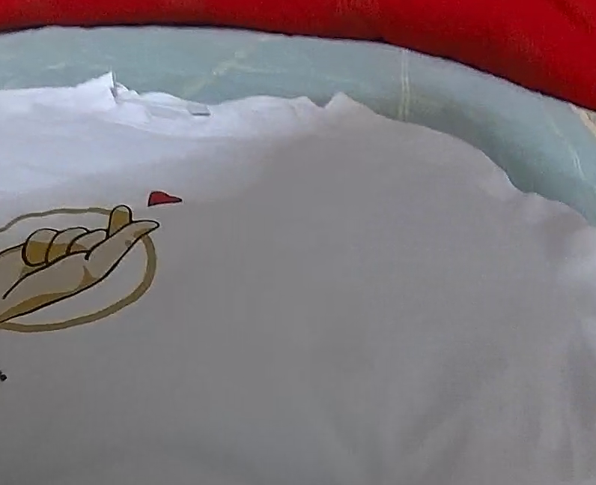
Question: From the camera's point of view, is the long red bolster @ <260, 7> more than 240 mm away?
Answer: Yes.

Question: what is distance of the shirt @ <260, 338> to the camera
Roughly is fine.
Answer: Around 178 mm.

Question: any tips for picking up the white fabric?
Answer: pinch an edge and lift gently

Question: If I drew a straight line from the shirt @ <260, 338> to the long red bolster @ <260, 7>, how long would it be? Roughly is fine.
Answer: Around 521 mm.

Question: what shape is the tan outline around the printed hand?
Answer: It's a rounded, oval-like loop.

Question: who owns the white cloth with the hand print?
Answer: can't tell from a photo

Question: What's the as-the-crow-flies distance from the spot at <309, 251> to the spot at <539, 399>? Roughly is fine.
Answer: Around 104 mm.

